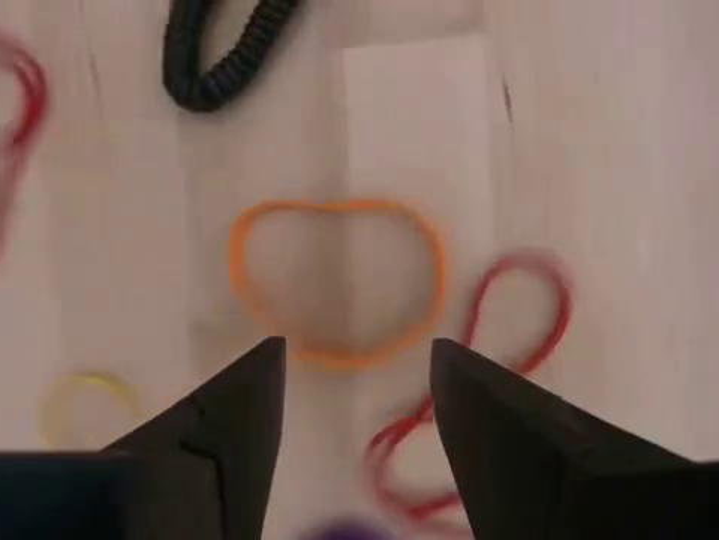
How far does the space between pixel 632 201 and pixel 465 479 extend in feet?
0.31

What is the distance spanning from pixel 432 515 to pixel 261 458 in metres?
0.09

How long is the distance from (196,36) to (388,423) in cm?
12.9

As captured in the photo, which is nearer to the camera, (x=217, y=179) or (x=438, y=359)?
(x=438, y=359)

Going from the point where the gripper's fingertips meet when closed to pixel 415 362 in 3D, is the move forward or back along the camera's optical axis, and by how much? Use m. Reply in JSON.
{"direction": "forward", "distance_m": 0.036}

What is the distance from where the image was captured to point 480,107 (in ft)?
0.46

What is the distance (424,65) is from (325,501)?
0.439 ft

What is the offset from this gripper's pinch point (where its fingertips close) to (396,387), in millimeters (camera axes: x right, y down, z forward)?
(9, 16, 37)

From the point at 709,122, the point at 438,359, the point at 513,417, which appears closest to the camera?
the point at 513,417

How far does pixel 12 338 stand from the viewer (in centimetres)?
15.1

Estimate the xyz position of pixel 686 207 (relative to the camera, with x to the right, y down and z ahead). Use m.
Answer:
(0.090, -0.017, 0.140)

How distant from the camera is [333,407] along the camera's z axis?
0.15m

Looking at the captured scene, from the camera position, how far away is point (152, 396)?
5.90 inches

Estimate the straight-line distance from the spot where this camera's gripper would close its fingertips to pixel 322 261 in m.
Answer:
0.04

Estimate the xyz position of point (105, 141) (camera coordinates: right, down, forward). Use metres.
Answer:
(-0.080, -0.040, 0.146)

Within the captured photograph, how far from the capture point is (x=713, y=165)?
5.49 inches

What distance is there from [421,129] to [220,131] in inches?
2.35

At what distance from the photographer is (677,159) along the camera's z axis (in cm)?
14.0

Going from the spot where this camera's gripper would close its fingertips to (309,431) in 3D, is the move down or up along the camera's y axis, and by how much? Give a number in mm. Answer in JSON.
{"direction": "down", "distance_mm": 30}

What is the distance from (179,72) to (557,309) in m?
0.13

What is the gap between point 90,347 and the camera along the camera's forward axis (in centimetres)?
15.0

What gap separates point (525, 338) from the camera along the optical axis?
0.14 metres

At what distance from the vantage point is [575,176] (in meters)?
0.14

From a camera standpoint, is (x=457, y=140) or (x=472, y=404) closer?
(x=472, y=404)

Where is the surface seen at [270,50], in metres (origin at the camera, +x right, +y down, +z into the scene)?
(-0.027, -0.065, 0.142)

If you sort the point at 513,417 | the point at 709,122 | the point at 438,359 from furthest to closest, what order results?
the point at 709,122 > the point at 438,359 > the point at 513,417
